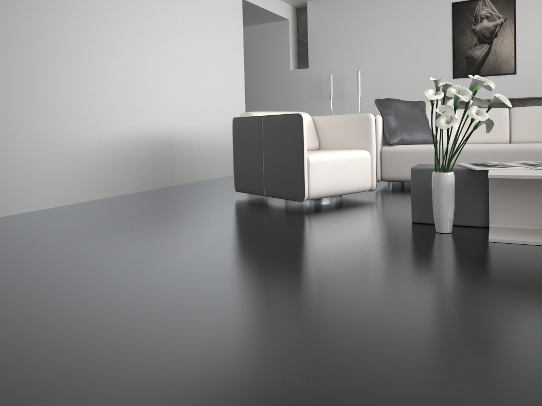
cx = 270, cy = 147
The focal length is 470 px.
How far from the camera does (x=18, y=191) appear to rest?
3.32m

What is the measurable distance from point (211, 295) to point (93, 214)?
75.7 inches

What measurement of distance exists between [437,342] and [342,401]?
1.21ft

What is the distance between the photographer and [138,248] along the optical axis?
7.32 ft

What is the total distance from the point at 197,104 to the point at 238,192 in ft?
4.76

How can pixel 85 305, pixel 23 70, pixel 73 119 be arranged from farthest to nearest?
pixel 73 119 > pixel 23 70 > pixel 85 305

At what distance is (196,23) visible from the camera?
5167mm

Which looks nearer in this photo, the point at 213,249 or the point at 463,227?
the point at 213,249

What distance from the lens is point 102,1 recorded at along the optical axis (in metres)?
4.01

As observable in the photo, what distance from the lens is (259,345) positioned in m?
1.19

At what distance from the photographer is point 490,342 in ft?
3.84

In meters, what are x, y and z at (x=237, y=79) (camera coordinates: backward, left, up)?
(-5.92, 0.43, 0.87)

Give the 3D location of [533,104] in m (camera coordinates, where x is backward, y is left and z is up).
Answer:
(-6.01, -3.39, 0.55)

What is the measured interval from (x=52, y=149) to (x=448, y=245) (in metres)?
2.90

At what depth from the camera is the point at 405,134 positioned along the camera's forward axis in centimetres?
423

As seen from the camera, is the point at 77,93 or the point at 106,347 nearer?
the point at 106,347

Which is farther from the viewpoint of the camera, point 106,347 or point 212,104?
point 212,104

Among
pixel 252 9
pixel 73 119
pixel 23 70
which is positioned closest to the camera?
pixel 23 70

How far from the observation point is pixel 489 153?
3.81m

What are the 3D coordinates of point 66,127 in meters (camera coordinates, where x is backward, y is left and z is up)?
(-3.68, 1.61, 0.16)

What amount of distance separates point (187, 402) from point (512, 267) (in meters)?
1.37

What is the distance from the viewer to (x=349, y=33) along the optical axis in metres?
6.83

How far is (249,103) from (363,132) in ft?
13.9
